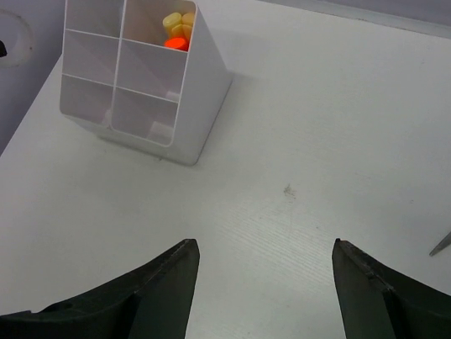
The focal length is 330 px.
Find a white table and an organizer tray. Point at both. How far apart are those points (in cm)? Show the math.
White table: pixel (333, 101), depth ≈ 42.6 cm
Organizer tray: pixel (203, 101), depth ≈ 41.8 cm
Gap in the image plane ≈ 16.6 cm
Depth gap = 42.6 - 41.8 = 0.8 cm
Total distance = √(gap in the image plane² + depth gap²) = √(16.6² + 0.8²) = 16.6 cm
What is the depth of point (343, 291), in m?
0.127
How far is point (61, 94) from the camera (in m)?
0.439
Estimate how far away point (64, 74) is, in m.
0.432
